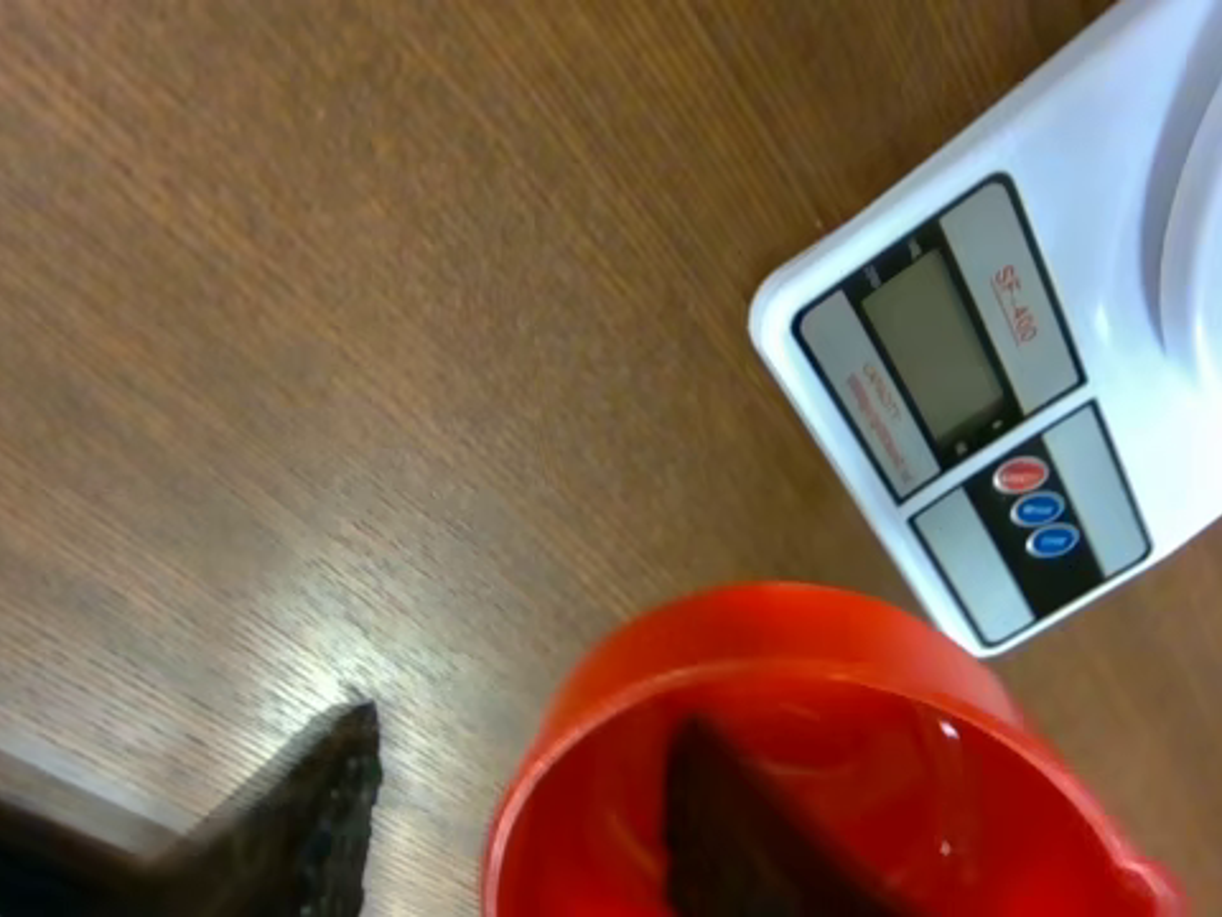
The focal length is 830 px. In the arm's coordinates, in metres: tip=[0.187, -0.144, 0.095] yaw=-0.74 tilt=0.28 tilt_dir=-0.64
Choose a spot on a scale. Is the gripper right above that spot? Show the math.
Scale: pixel (1052, 342)
Going straight down, the gripper lands at: (402, 417)
Error right in the image ≈ 0.157 m
Error up in the image ≈ 0.013 m
Image right, in the arm's axes = (cos(yaw), sin(yaw)) = (cos(-0.74), sin(-0.74)) = (0.738, -0.674)
Image up, in the arm's axes = (-sin(yaw), cos(yaw)) = (0.674, 0.738)
Move = error right · image right + error up · image up = 0.157 · (0.738, -0.674) + 0.013 · (0.674, 0.738) = (0.125, -0.096) m
Target = tip + move = (0.187, -0.144) + (0.125, -0.096) = (0.312, -0.240) m
Length of the move = √(0.125² + (-0.096)²) = 0.158 m
Lined up (within 0.02 m)? 0.158 ≥ 0.02, so no
